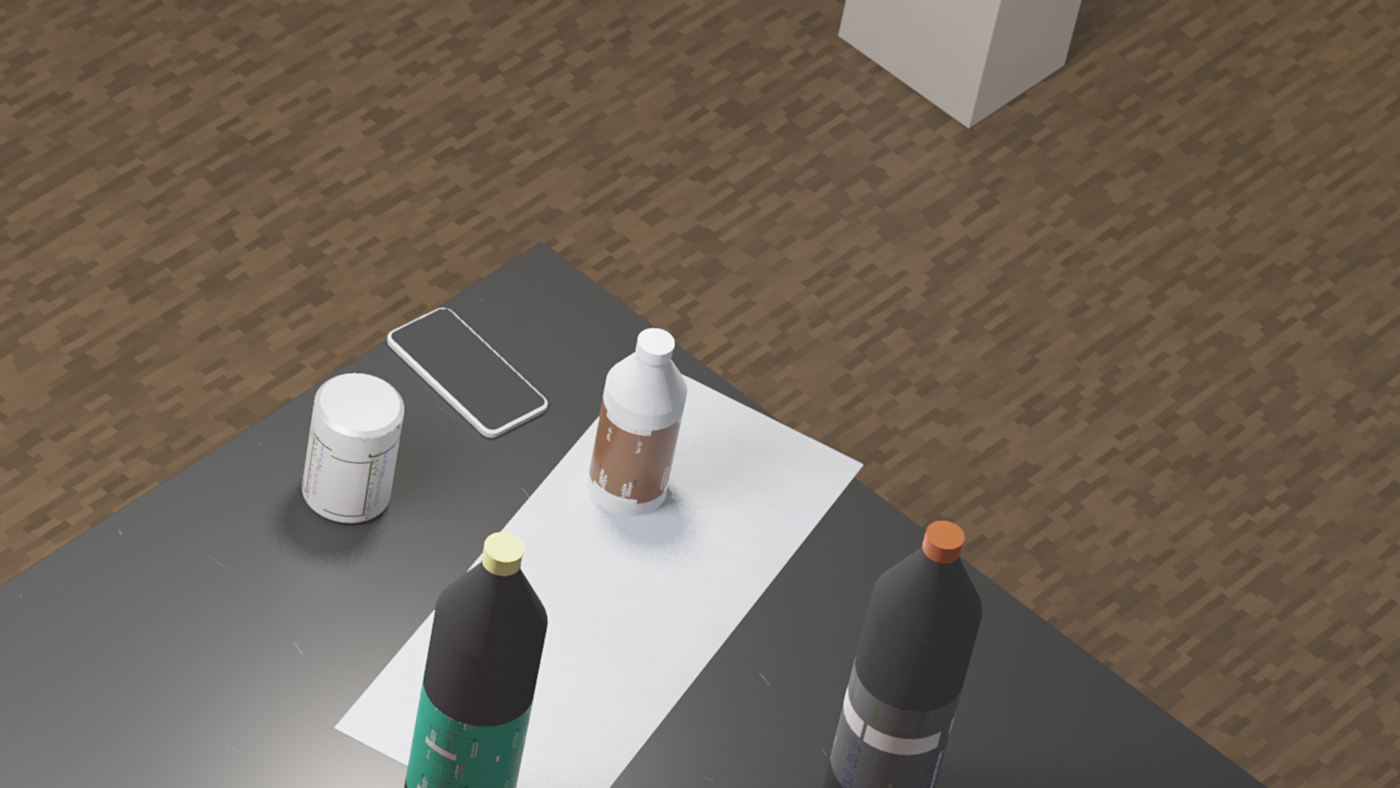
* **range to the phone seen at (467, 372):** 15.7 ft
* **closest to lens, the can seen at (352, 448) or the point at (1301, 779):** The can seen at (352, 448)
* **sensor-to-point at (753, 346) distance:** 18.9 ft
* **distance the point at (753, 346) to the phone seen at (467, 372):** 3.3 ft
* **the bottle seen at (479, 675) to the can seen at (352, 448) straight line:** 1.2 ft
